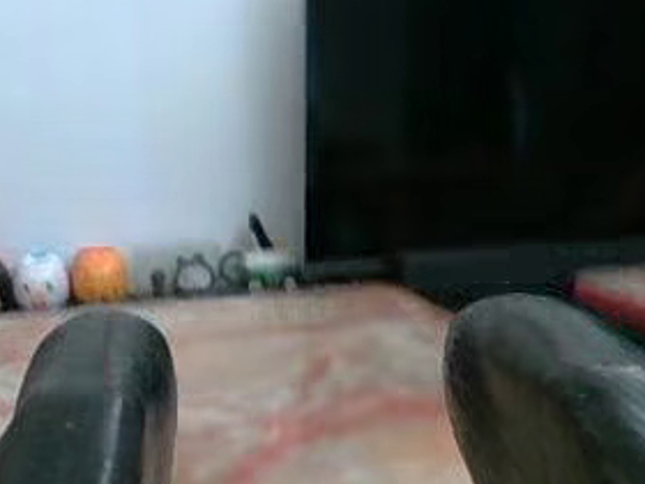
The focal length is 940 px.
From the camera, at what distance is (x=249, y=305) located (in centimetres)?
97.0

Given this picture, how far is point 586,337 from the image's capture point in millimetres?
88

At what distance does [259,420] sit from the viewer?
649 millimetres

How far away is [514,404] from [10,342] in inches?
32.30

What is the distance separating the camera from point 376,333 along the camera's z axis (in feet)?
2.89

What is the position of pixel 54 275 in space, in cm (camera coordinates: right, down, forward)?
(-44.7, 5.3, 149.4)

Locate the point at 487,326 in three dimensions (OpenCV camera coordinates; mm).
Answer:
(17, 9, 99)

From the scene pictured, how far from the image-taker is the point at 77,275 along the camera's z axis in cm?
152.0

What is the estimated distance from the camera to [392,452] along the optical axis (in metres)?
0.60

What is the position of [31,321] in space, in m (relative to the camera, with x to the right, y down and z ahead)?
(-0.298, 0.080, 0.911)

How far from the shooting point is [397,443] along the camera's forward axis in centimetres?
61.2

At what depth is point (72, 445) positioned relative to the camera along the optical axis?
0.07 meters

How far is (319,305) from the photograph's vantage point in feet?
3.19
